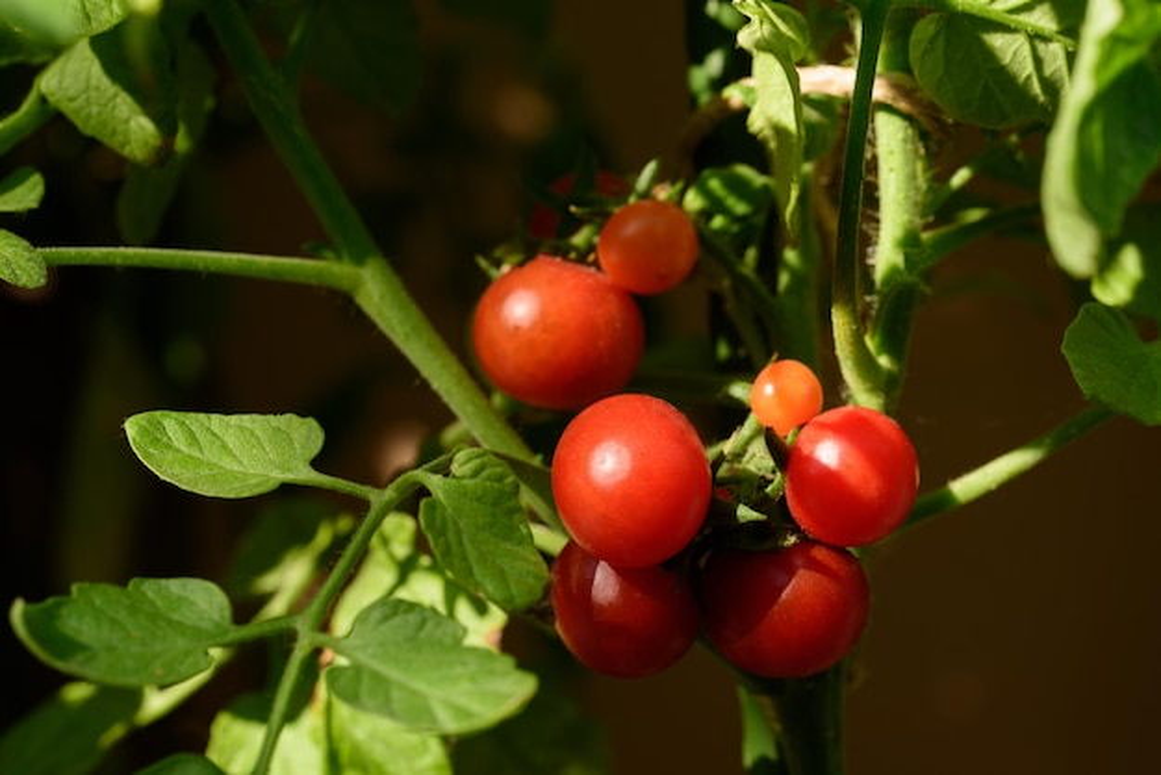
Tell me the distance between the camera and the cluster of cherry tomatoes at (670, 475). 326 millimetres.
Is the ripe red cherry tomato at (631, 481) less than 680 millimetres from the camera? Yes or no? Yes.
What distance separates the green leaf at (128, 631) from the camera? 309 millimetres.
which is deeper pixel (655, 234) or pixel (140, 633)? Pixel (655, 234).
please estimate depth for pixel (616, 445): 329 millimetres.
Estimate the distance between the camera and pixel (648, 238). 372 millimetres.
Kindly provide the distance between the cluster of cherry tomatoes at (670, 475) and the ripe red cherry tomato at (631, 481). 7 millimetres.
